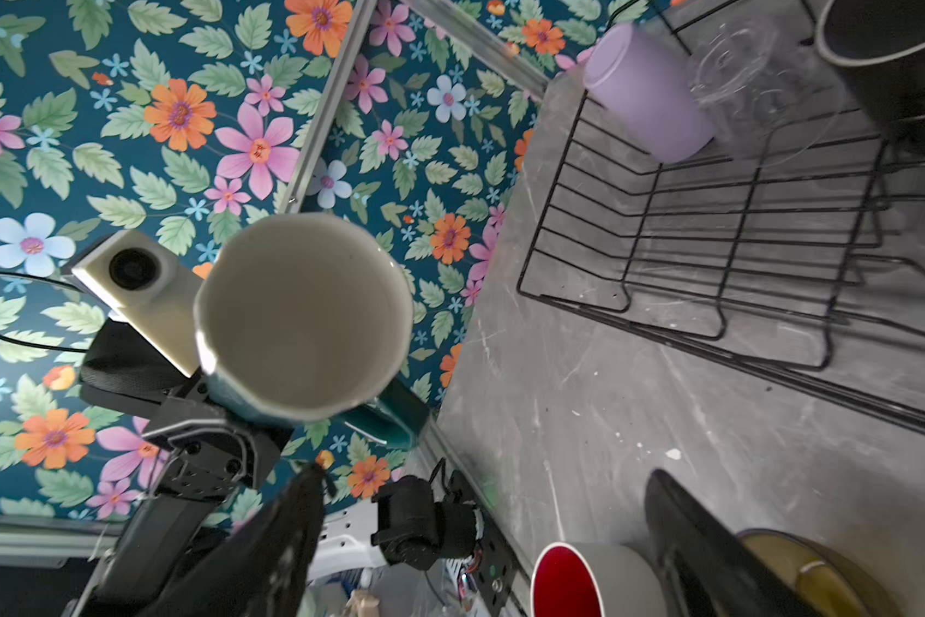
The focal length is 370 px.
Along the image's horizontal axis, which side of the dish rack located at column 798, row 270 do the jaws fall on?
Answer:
left
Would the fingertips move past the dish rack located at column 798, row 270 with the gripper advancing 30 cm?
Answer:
yep
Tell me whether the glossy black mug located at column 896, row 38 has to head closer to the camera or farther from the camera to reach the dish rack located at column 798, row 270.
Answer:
farther
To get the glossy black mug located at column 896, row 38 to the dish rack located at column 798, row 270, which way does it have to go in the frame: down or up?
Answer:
down
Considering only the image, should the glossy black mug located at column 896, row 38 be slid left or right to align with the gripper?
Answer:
left
